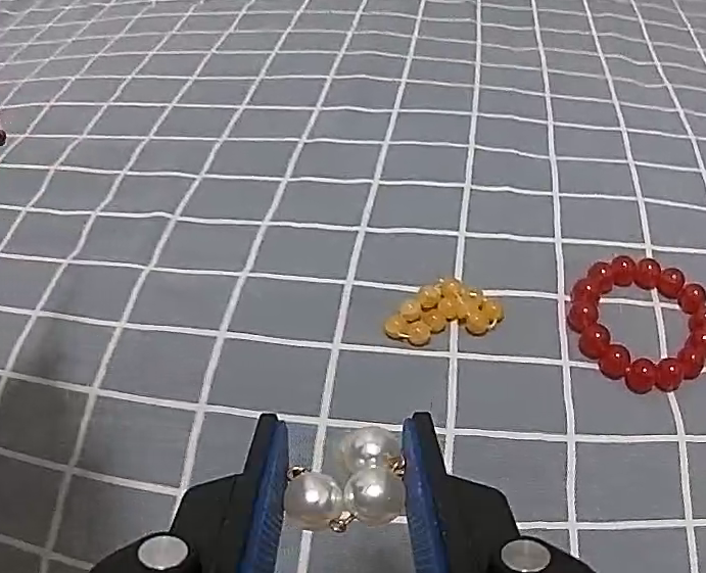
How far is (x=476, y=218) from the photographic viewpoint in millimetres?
316

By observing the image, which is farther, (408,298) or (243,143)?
(243,143)

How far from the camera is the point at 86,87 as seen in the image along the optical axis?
1.380 feet

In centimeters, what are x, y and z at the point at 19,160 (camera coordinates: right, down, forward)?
(-21.6, -8.1, 36.2)

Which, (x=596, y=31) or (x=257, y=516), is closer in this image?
(x=257, y=516)

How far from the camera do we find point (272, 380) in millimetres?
255

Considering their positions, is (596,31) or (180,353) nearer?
(180,353)

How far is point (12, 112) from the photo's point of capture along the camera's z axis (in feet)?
1.327

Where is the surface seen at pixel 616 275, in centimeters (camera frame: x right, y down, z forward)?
(12.5, -0.5, 28.1)

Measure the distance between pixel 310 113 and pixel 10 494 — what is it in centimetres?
27.8

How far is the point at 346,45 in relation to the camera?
0.444 meters

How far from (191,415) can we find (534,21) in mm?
418

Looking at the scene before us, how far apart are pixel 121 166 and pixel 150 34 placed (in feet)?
0.607

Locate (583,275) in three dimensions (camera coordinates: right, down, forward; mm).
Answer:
(111, -5, 287)

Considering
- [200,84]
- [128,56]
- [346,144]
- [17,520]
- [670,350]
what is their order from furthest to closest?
[128,56] → [200,84] → [346,144] → [670,350] → [17,520]

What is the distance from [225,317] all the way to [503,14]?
36.8 cm

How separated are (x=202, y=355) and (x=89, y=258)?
93 mm

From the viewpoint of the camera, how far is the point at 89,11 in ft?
1.704

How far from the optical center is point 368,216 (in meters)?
0.318

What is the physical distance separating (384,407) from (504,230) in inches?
4.61

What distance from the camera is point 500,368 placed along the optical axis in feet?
0.843

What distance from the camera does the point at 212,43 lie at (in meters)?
0.456

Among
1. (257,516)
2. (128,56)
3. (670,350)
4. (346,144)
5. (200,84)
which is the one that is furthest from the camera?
(128,56)
